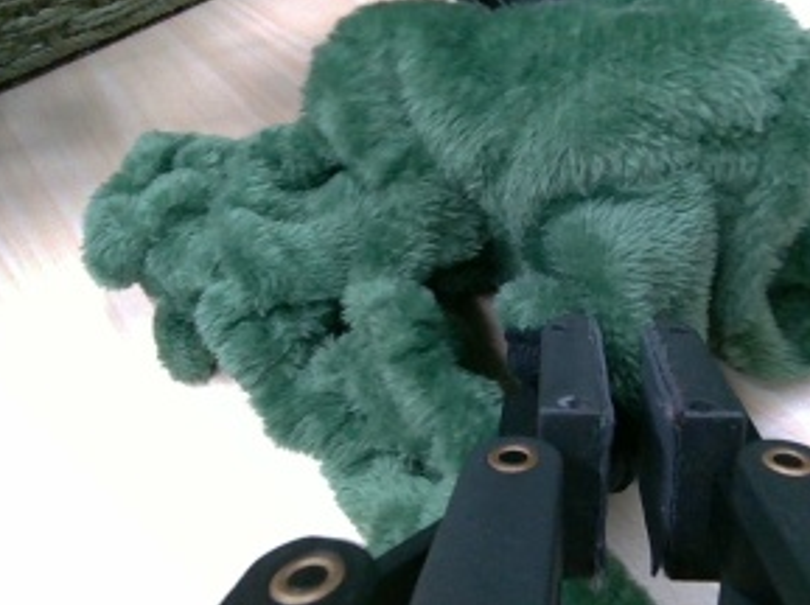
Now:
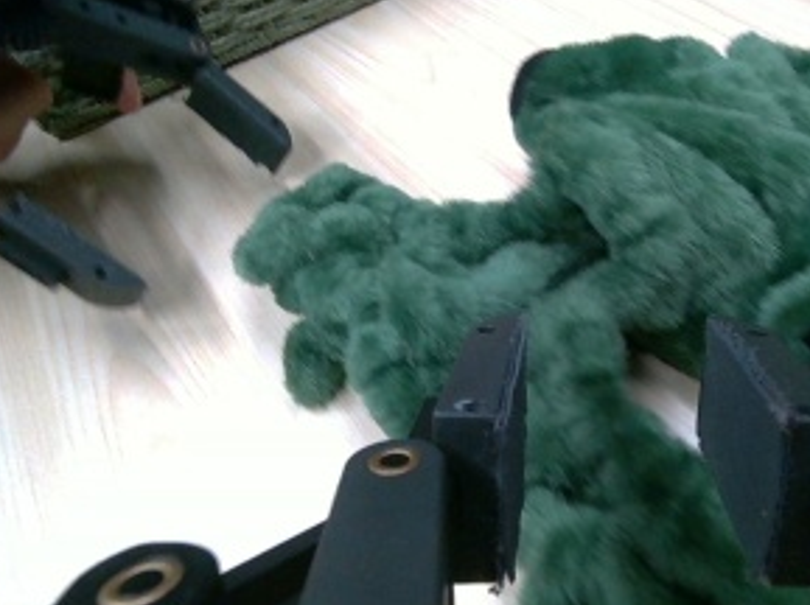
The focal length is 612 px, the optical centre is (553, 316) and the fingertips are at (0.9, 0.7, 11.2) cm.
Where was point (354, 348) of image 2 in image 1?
[202, 308]
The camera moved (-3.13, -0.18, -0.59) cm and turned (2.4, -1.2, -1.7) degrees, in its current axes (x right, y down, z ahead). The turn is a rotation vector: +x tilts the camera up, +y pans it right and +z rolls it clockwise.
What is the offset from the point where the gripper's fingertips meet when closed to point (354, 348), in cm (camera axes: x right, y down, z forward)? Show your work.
Match in image 1: (202, 308)
Lens distortion: small
Without the rotation = (202, 308) rotated by (-2.4, 1.2, 1.7) degrees = (219, 323)
Parallax in x = 219 - 354 = -135 px
Pixels from centre = 219 - 553 = -334 px
Depth = (focal length * move right - pixels from centre * move ahead) / parallax = (612 * (-3.13) - (-334) * (-0.59)) / (-135) = (-1915.56 - 197.06) / (-135) = -2112.62 / (-135) = 15.6 cm
Right of the camera = (x - centre x) * depth / focal length = (354 - 553) * 15.6 / 612 = -5.1 cm
Down from the camera = (y - centre y) * depth / focal length = (348 - 316) * 15.6 / 612 = 0.8 cm
Offset = (right, down, depth) - fingertips = (-5.1, 0.8, 15.6) - (0.9, 0.7, 11.2) = (-6.0, 0.1, 4.4) cm
Would the fingertips close on that exact spot? no
